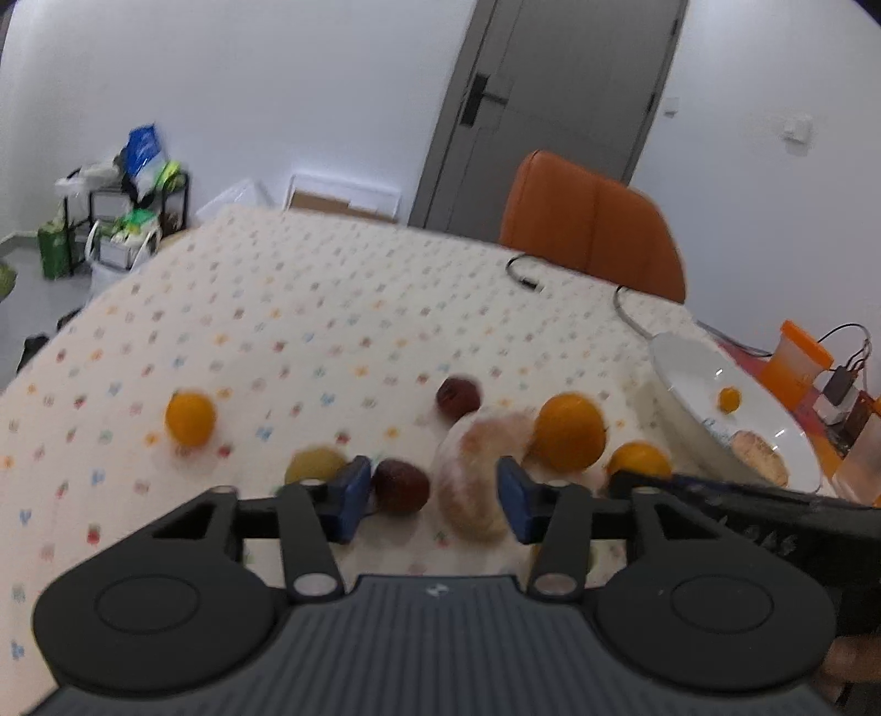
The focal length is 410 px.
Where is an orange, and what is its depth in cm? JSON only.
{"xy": [570, 426], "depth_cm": 19.9}
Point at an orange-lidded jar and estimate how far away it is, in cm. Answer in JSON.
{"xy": [787, 379], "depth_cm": 41.9}
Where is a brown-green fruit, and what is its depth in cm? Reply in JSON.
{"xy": [402, 488], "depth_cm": 15.8}
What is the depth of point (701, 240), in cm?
115.4
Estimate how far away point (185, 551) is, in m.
0.060
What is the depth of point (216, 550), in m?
0.063
